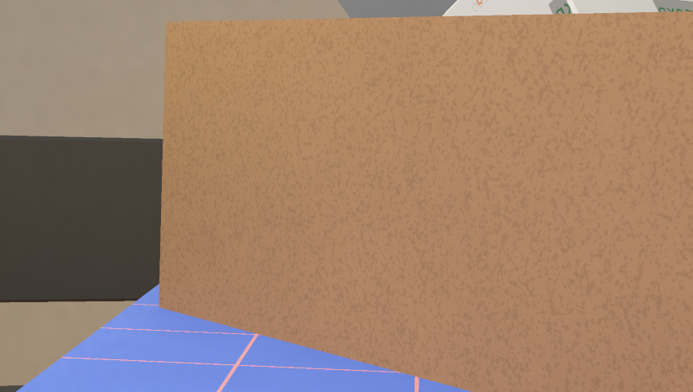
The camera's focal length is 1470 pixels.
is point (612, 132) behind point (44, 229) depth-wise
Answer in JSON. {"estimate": false}
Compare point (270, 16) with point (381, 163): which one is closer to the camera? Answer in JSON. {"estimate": "point (381, 163)"}
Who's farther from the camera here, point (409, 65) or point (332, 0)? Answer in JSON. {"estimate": "point (332, 0)"}
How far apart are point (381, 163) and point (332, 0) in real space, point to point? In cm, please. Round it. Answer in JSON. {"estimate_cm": 294}
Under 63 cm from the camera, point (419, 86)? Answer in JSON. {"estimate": true}
